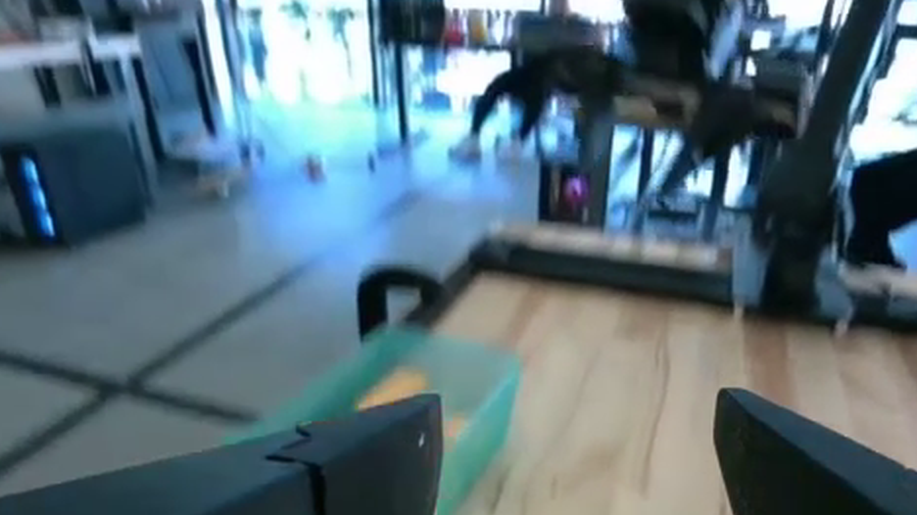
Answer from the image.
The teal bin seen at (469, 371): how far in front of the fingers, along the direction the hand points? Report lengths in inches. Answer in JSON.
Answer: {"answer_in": 14.2}
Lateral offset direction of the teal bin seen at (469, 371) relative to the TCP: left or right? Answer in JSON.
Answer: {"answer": "left"}
